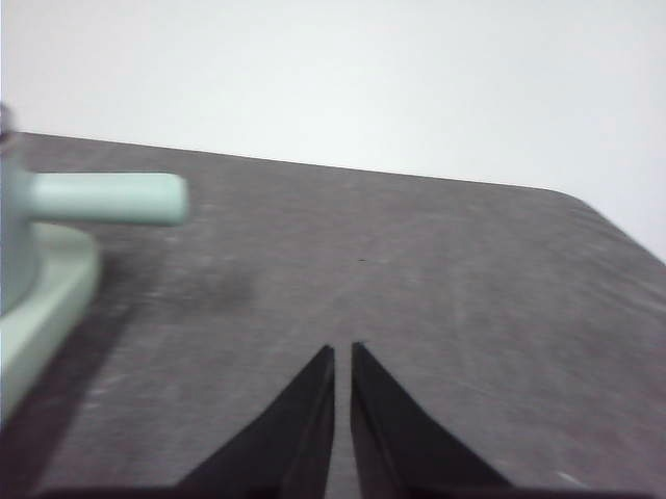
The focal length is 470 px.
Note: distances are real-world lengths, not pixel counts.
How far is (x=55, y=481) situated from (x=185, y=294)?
171 millimetres

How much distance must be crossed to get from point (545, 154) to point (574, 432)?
20.29 inches

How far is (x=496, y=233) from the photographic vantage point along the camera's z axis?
58.2cm

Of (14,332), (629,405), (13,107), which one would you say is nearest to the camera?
(14,332)

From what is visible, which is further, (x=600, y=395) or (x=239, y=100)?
(x=239, y=100)

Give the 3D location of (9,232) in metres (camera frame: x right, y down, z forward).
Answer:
(-0.171, -0.008, 0.244)

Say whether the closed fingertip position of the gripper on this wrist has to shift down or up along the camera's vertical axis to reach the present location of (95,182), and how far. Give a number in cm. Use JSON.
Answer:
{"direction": "up", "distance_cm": 6.6}

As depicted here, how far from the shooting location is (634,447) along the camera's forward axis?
301mm

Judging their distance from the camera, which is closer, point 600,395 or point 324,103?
point 600,395

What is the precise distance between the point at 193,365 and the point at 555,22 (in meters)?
0.63

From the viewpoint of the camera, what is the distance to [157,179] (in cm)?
27.2

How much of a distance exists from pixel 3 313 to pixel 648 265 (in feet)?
2.04

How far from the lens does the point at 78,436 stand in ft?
0.84

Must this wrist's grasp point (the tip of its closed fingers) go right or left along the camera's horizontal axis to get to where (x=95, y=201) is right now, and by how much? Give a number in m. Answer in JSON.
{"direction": "left", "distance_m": 0.136}

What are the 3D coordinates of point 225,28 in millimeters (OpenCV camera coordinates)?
(-156, -296, 635)

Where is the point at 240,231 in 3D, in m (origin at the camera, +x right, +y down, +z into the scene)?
(-0.106, -0.018, 0.495)

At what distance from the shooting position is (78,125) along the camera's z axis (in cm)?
69.5

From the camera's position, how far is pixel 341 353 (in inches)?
13.57

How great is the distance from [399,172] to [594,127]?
0.963 feet

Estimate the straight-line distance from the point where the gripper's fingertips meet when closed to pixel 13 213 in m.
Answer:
0.21

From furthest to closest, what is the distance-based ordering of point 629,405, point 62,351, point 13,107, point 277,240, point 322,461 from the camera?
1. point 13,107
2. point 277,240
3. point 629,405
4. point 62,351
5. point 322,461

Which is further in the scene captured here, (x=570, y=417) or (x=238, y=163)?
(x=238, y=163)

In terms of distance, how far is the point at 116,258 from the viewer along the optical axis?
41.7cm

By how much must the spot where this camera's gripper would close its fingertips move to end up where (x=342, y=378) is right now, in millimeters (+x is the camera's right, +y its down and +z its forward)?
(0, 60, 198)

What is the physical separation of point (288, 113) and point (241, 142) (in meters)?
0.09

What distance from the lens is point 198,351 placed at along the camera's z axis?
327 mm

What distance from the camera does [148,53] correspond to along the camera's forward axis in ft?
2.13
